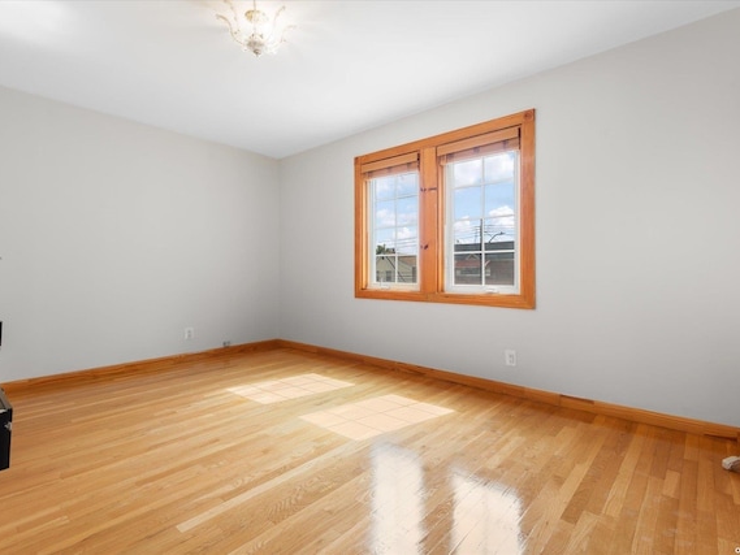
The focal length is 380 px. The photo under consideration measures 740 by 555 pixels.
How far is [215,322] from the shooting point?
15.2 feet

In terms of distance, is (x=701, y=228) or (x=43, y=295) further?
(x=43, y=295)

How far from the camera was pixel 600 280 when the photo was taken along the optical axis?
2.78 m

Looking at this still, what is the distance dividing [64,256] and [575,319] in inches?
175

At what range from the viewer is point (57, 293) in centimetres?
347

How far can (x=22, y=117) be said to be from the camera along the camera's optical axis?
3311 millimetres

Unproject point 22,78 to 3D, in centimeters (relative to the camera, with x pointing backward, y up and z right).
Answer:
(-310, 163, -285)

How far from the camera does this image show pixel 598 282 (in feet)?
9.14

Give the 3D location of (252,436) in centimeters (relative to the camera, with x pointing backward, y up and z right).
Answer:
(-237, -98, -73)

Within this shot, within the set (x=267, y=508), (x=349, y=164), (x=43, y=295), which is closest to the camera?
(x=267, y=508)

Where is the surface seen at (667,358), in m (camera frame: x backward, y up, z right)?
(-2.52, -0.53, 1.94)

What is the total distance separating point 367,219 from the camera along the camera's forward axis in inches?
175

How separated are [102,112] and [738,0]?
198 inches

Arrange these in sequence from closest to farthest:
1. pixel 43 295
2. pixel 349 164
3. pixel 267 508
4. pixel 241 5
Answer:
pixel 267 508, pixel 241 5, pixel 43 295, pixel 349 164

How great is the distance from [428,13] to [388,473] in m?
2.68

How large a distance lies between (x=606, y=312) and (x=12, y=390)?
15.7 ft

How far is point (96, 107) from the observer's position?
3644 millimetres

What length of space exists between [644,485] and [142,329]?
4.32 metres

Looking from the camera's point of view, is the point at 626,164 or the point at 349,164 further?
the point at 349,164

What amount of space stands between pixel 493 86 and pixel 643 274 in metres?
1.93

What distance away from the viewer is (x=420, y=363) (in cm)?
383

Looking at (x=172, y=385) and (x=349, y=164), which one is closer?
(x=172, y=385)

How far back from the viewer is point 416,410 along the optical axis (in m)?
2.85
